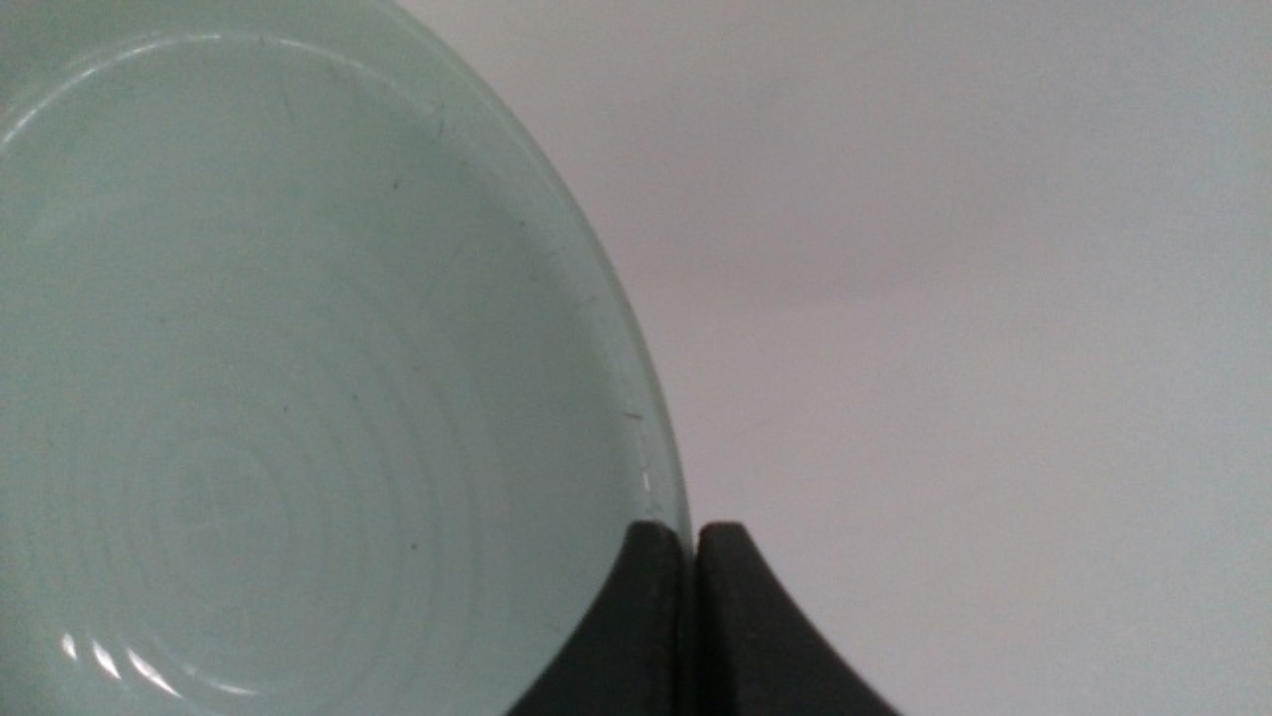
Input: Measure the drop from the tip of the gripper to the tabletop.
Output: 16.8 centimeters
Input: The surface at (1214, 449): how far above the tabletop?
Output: 0.0 centimeters
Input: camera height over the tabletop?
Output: 28.8 centimeters
